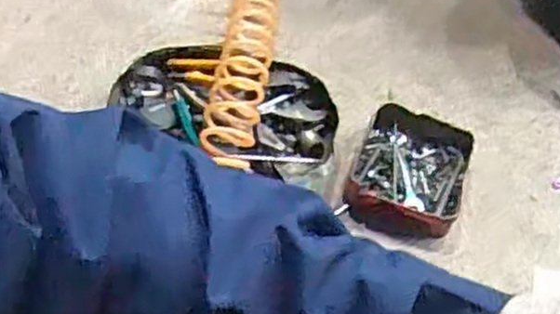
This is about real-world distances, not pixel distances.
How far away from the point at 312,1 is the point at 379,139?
0.889 ft

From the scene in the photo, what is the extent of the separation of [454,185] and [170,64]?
43.0 centimetres

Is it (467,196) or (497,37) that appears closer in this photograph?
(467,196)

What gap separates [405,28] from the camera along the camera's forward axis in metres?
1.18

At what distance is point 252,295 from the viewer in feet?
1.03

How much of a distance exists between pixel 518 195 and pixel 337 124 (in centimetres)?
27.1

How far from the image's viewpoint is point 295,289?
31.1 centimetres

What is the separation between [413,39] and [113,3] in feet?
1.60

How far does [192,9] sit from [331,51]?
0.785ft

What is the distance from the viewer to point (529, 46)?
117.4 centimetres

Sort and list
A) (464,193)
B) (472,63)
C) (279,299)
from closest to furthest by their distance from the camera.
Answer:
(279,299) → (464,193) → (472,63)

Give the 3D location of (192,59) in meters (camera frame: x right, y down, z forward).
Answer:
(-0.123, -0.136, 1.041)

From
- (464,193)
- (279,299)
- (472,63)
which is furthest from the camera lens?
(472,63)

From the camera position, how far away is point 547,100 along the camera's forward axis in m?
1.13

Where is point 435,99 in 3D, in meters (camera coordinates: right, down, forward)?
(0.235, -0.086, 1.106)

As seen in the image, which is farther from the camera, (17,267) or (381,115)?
(381,115)

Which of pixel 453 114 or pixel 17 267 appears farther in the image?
pixel 453 114

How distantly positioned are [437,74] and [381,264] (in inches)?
33.79

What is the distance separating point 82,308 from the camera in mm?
332

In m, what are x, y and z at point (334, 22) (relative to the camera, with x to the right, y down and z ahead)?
(0.085, -0.209, 1.150)

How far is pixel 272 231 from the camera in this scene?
0.33 m

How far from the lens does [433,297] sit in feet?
0.92

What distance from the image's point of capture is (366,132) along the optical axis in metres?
1.04
